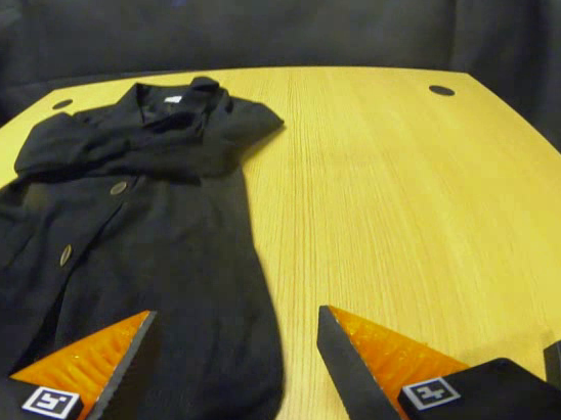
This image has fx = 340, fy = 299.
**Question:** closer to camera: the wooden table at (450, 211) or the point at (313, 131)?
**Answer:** The wooden table at (450, 211)

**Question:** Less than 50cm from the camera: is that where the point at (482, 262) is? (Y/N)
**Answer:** Y

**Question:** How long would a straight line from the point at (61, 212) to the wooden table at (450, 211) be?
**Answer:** Approx. 42.0cm

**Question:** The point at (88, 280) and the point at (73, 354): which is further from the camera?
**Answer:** The point at (88, 280)

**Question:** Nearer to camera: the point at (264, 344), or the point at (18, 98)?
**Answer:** The point at (264, 344)

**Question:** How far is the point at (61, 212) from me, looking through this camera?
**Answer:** Approx. 31.6cm

